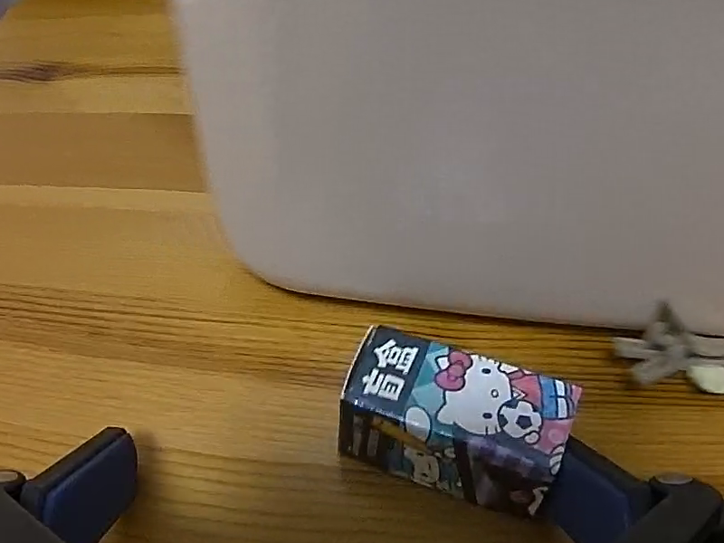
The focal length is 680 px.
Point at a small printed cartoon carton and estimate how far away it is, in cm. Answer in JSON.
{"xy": [476, 428], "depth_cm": 13.1}
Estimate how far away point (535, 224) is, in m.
0.15
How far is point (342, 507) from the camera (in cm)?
14.9
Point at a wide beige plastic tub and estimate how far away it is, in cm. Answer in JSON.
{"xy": [507, 61], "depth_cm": 11.6}
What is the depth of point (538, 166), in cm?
13.6
